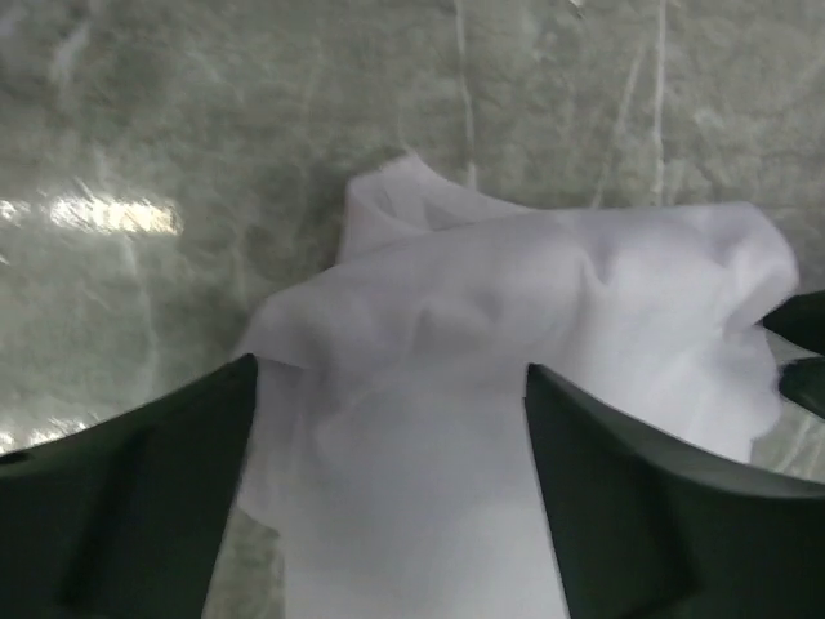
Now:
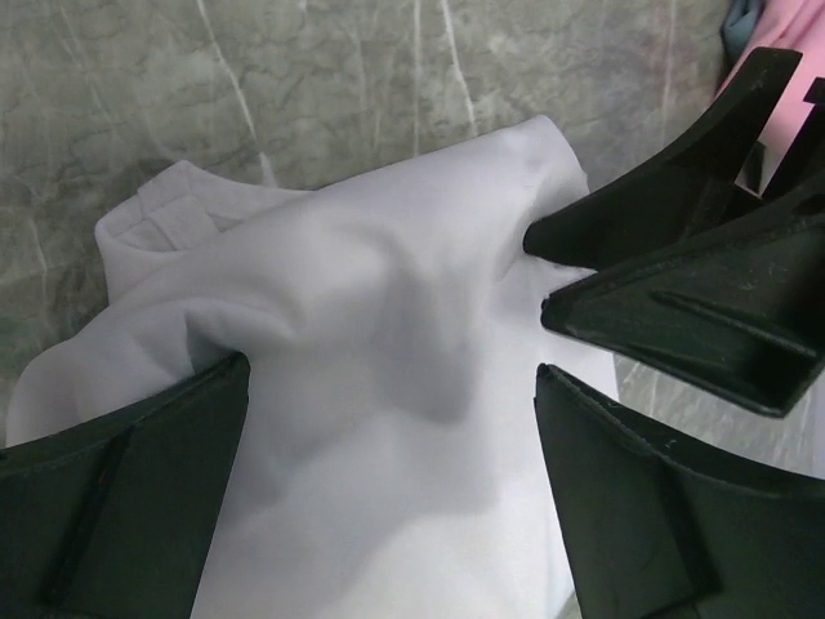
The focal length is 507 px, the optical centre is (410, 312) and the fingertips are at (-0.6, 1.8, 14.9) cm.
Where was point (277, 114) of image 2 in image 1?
[492, 135]
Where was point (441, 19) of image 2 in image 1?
[654, 86]
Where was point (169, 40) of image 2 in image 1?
[432, 66]
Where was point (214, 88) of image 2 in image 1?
[451, 106]
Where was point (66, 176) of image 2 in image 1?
[336, 145]
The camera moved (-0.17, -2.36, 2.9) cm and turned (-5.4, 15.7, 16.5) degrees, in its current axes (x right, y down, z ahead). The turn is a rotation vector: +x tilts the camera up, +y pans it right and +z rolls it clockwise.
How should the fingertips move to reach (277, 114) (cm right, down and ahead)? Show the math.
In image 1: (492, 135)
Lens distortion: small
With the camera's turn undone = (492, 135) rotated by (5.4, -15.7, -16.5) degrees = (291, 82)
Parallax in y = 82 - 114 = -32 px
Pixels from centre = 82 - 312 = -230 px
Depth = (focal length * move down - pixels from centre * move ahead) / parallax = (507 * (-2.36) - (-230) * 2.9) / (-32) = (-1196.52 - (-667)) / (-32) = -529.52 / (-32) = 16.5 cm
Right of the camera = (x - centre x) * depth / focal length = (277 - 410) * 16.5 / 507 = -4.3 cm
Down from the camera = (y - centre y) * depth / focal length = (114 - 312) * 16.5 / 507 = -6.4 cm
From the fingertips = (right, down, depth) - fingertips = (-4.3, -6.4, 16.5) - (-0.6, 1.8, 14.9) = (-3.7, -8.2, 1.6) cm
Between the fingers? no
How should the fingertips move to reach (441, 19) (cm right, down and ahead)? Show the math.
In image 1: (654, 86)
Lens distortion: small, but there's too little parallax to triangulate reliably
Depth ~ 20.2 cm
Right of the camera = (x - centre x) * depth / focal length = (441 - 410) * 20.2 / 507 = 1.2 cm
Down from the camera = (y - centre y) * depth / focal length = (19 - 312) * 20.2 / 507 = -11.7 cm
From the fingertips = (right, down, depth) - fingertips = (1.2, -11.7, 20.2) - (-0.6, 1.8, 14.9) = (1.8, -13.5, 5.3) cm
Between the fingers? no
